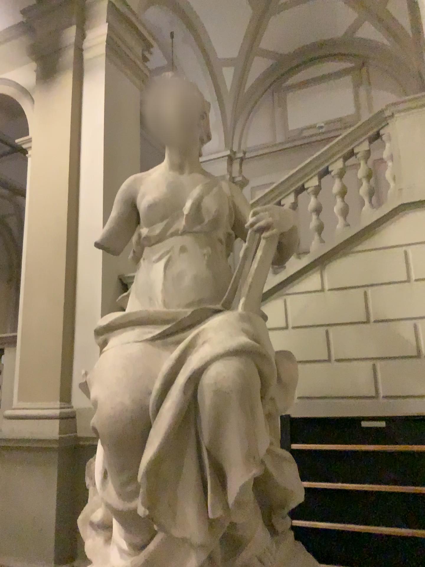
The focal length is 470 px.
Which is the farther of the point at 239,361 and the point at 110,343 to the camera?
the point at 110,343

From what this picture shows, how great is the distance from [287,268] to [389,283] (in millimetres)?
854

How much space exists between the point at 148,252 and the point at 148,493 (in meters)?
1.36

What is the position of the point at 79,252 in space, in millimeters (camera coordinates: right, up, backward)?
(-1340, 253, -4801)

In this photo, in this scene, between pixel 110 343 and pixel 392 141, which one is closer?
pixel 110 343

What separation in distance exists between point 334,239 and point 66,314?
266cm

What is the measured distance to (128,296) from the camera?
108 inches

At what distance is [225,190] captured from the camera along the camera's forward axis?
300cm

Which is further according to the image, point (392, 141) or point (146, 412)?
point (392, 141)

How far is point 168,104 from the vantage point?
299 cm

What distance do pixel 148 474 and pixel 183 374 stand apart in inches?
16.7

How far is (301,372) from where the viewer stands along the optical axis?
405 cm

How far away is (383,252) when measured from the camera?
154 inches

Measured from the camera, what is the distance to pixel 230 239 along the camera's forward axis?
289 cm

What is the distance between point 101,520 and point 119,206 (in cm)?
187

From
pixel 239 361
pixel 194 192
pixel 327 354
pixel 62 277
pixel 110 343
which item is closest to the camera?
pixel 239 361

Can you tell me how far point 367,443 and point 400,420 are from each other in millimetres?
279

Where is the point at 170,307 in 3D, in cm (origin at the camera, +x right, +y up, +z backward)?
(-22, -17, -258)

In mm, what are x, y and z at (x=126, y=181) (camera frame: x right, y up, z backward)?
(-548, 614, -3031)

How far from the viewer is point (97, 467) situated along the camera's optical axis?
226 cm

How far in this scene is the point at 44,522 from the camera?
13.7 ft

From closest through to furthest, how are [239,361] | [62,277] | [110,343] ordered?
[239,361], [110,343], [62,277]

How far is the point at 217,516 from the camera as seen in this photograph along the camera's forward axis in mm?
1914
